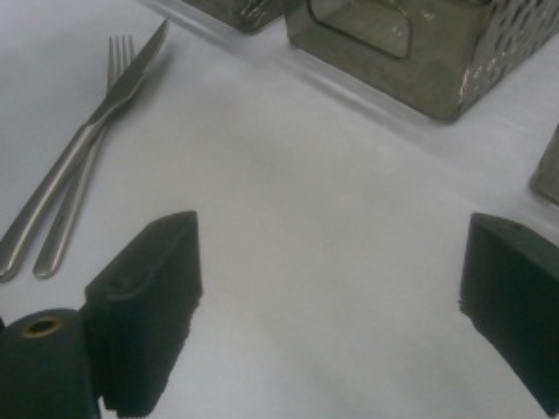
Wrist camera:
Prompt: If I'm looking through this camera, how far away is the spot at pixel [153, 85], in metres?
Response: 0.312

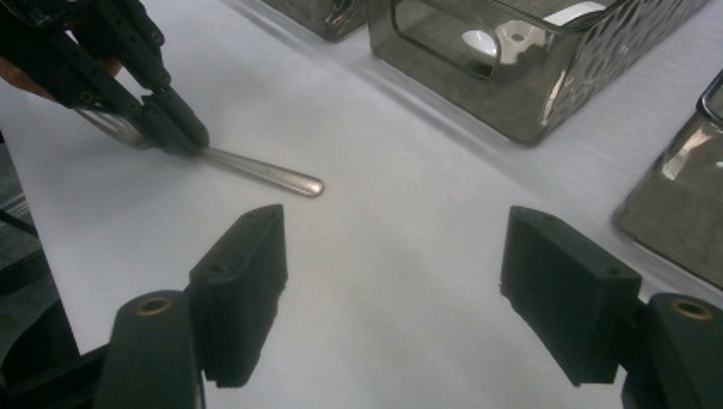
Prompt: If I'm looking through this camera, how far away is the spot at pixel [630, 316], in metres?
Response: 0.068

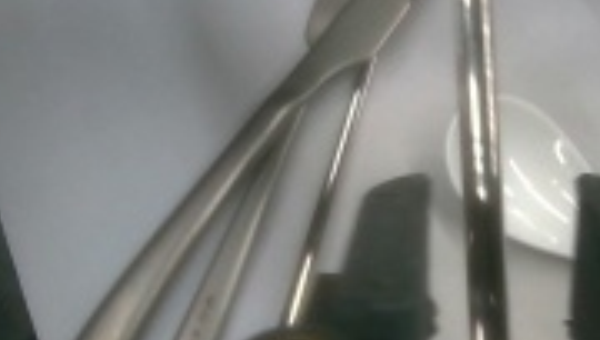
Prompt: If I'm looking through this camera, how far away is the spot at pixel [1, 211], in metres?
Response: 0.252

